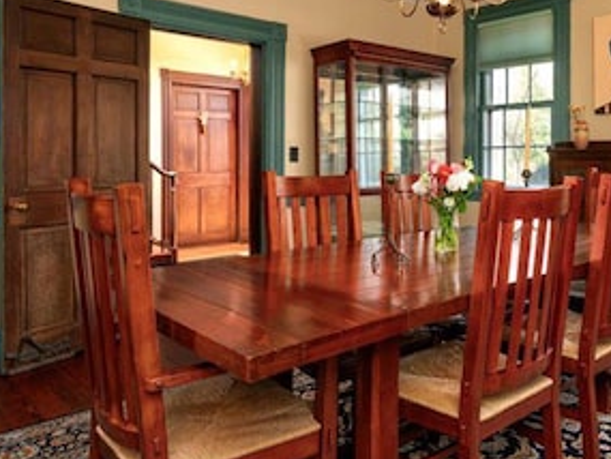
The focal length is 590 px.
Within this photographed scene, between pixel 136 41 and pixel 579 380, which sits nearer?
pixel 579 380

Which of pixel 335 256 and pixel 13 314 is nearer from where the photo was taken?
pixel 335 256

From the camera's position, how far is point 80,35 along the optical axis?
3.72 metres

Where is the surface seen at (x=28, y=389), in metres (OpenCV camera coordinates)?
(-1.30, 0.76, 3.51)

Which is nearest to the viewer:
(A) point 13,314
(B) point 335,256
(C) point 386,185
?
(B) point 335,256

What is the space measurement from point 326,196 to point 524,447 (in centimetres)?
134

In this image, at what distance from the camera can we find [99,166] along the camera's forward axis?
3.90 metres

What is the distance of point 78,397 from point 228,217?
470 centimetres

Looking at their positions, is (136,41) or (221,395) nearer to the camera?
(221,395)

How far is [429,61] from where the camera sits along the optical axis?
16.7 feet

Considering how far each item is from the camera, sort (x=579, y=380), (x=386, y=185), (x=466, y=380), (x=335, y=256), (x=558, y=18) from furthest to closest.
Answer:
(x=558, y=18), (x=386, y=185), (x=335, y=256), (x=579, y=380), (x=466, y=380)

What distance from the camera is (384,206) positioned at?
3024mm

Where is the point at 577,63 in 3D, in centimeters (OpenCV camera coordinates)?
(222, -135, 434)

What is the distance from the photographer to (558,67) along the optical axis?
4.47 meters

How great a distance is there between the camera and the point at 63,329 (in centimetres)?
387

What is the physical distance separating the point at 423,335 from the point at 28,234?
7.57ft

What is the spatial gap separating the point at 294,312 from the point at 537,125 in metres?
3.90

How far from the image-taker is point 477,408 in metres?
1.64

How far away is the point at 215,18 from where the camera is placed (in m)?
4.37

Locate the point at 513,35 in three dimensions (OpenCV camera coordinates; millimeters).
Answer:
(1869, -1752, 4886)

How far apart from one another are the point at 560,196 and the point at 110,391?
51.1 inches

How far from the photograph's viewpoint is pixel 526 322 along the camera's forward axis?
5.83 ft

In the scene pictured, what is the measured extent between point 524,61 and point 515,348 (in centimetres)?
383
